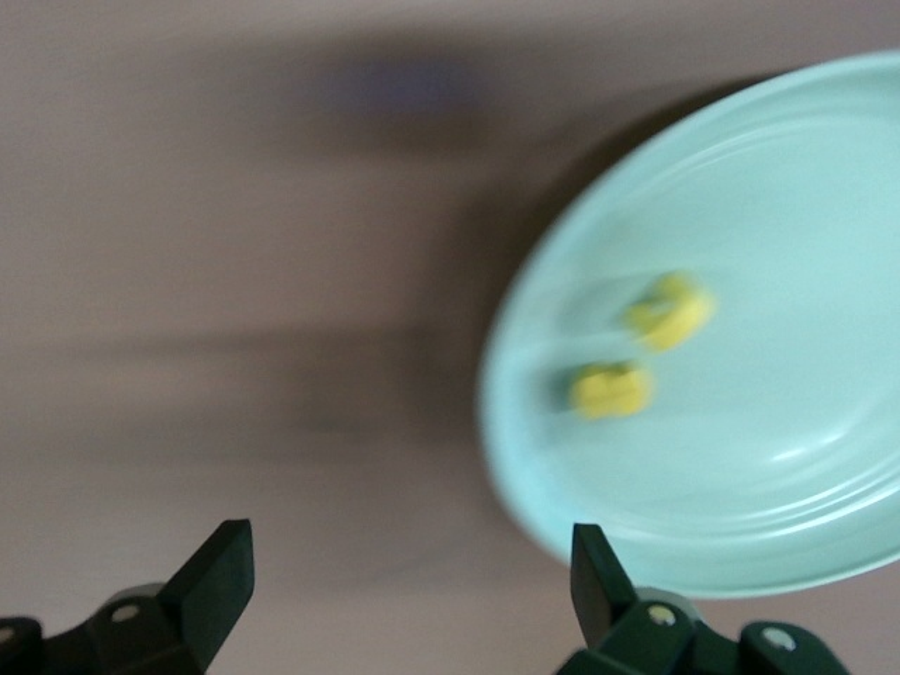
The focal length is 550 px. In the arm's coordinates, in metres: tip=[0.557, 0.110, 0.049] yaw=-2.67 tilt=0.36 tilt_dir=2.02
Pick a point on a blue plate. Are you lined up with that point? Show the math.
Blue plate: pixel (751, 484)
Where the gripper would land: (425, 429)
Error right in the picture: about 0.132 m
Error up in the picture: about -0.026 m
Picture right, in the arm's axes = (cos(yaw), sin(yaw)) = (cos(-2.67), sin(-2.67)) = (-0.891, -0.454)
Picture up, in the arm's axes = (-sin(yaw), cos(yaw)) = (0.454, -0.891)
Move = error right * picture right + error up * picture up = 0.132 * (-0.891, -0.454) + (-0.026) * (0.454, -0.891) = (-0.129, -0.037) m
New position = tip + move = (0.557, 0.110) + (-0.129, -0.037) = (0.428, 0.073) m
Distance to move = sqrt((-0.129)^2 + (-0.037)^2) = 0.134 m
Lined up (within 0.02 m)? 0.134 >= 0.02, so no
